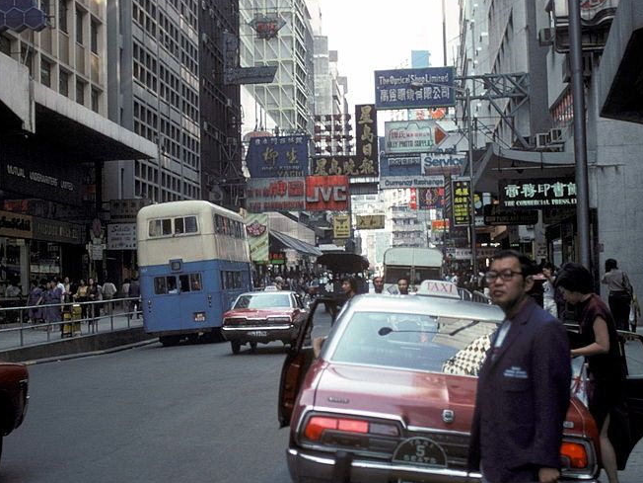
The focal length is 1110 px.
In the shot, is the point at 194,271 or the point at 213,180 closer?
the point at 194,271

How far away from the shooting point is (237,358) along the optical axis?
2460 cm

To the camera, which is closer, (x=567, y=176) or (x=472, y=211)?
(x=567, y=176)

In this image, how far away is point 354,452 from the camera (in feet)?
20.1

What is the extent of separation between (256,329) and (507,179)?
10904 mm

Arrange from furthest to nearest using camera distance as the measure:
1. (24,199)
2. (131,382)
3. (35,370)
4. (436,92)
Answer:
(436,92)
(24,199)
(35,370)
(131,382)

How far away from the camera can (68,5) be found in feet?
149

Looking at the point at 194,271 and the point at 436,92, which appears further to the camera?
the point at 436,92

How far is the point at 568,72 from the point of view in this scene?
111ft

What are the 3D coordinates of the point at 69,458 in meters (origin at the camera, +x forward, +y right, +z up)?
(10.26, -2.34, -2.01)

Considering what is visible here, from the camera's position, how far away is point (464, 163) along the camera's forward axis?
201 feet

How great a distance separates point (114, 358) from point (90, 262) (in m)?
22.8

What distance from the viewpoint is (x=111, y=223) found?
45.6m

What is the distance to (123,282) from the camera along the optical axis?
53.6 m

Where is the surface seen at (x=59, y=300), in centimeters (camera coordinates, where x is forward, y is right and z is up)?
(3153, -747, -169)

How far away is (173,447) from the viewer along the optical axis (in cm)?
1083

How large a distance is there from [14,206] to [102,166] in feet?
36.9

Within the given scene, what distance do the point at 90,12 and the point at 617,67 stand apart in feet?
116

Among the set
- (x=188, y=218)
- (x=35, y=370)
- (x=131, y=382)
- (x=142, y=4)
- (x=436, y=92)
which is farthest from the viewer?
(x=142, y=4)

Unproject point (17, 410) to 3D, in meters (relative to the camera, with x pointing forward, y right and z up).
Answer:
(9.42, -2.60, -1.44)

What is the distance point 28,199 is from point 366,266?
25.3 m

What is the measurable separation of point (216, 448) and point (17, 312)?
1500 centimetres

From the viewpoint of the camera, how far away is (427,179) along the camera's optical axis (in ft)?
224
